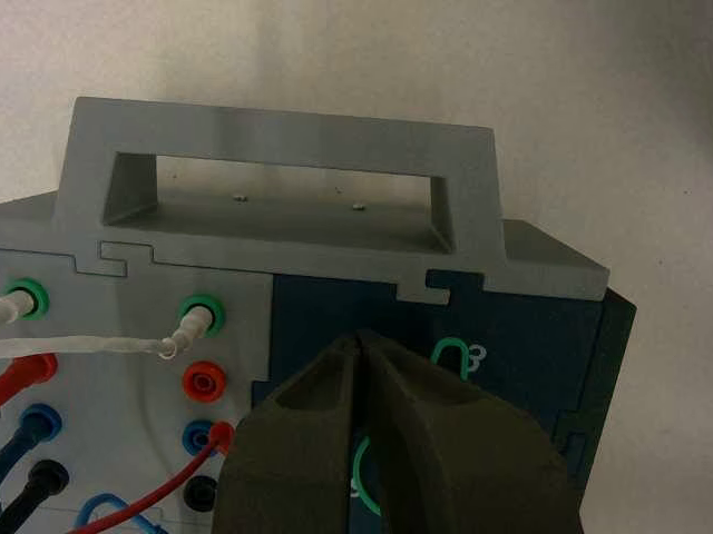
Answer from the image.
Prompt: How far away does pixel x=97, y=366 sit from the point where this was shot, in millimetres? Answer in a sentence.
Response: Pixel x=97, y=366 appears at a camera distance of 153 mm.

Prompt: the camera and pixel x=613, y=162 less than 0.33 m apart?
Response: Yes

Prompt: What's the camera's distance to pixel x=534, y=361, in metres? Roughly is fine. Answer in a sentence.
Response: Pixel x=534, y=361 has a depth from the camera of 0.15 m.

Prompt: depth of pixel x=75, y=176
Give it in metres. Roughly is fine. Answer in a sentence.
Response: From the viewpoint of this photo, pixel x=75, y=176 is 0.14 m away.

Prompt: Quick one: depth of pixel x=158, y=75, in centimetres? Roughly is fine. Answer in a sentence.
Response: Pixel x=158, y=75 is at a depth of 21 cm.

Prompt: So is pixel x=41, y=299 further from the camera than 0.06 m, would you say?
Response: Yes

